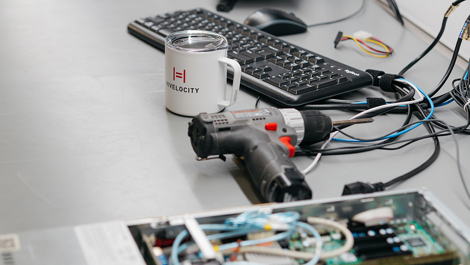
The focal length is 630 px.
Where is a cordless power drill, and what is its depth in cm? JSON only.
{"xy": [263, 144], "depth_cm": 79.4}
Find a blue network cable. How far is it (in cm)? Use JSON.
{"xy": [404, 130], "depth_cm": 92.1}
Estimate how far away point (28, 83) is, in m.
1.035
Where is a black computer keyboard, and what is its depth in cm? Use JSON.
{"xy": [261, 57], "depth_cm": 106.8}
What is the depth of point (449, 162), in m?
0.866
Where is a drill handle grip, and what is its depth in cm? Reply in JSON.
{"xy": [275, 173], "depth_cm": 74.7}
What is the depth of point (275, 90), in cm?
96.9
